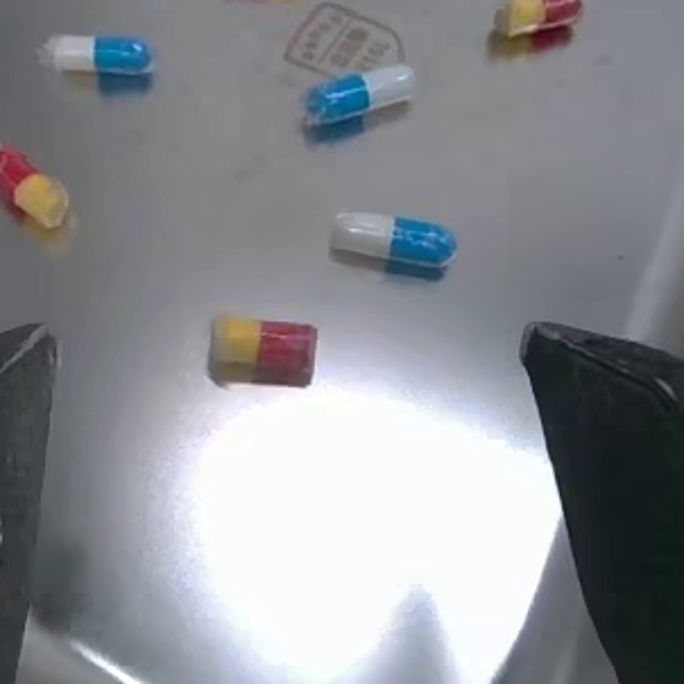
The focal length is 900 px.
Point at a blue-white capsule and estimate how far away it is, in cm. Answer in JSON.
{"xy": [399, 238], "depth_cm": 15.3}
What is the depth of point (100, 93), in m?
0.177
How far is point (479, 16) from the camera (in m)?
0.187
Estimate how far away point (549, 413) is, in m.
0.105
